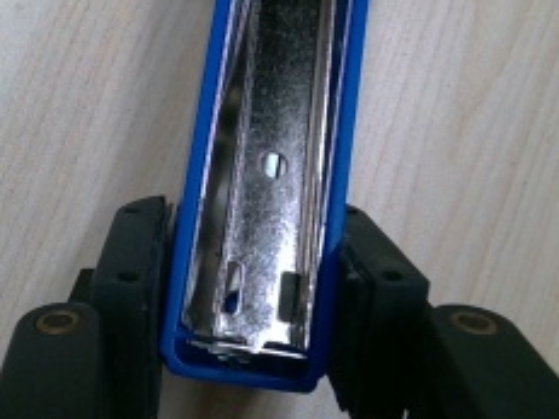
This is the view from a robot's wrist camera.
the spot at column 296, row 13 range from camera: 9.2 cm.
shallower of the spot at column 206, row 316 and the spot at column 451, row 139: The spot at column 206, row 316.
the spot at column 410, row 170 to the spot at column 465, row 335 straight line: 6.2 cm.
